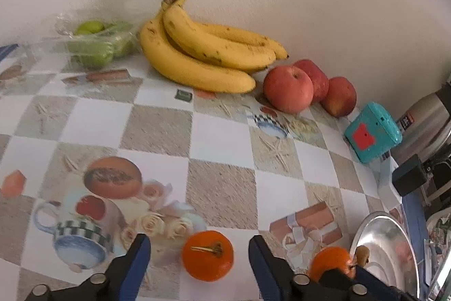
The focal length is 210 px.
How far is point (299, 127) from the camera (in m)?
0.264
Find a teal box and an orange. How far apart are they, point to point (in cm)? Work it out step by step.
Teal box: at (373, 132), depth: about 24.0 cm
Orange: at (207, 252), depth: about 12.9 cm
Offset across the image: about 30.1 cm
Depth offset = 24.0 - 12.9 = 11.1 cm
Straight-line distance = sqrt(offset across the image^2 + depth offset^2) = sqrt(30.1^2 + 11.1^2) = 32.1 cm
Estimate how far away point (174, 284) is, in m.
0.142
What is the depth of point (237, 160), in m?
0.205
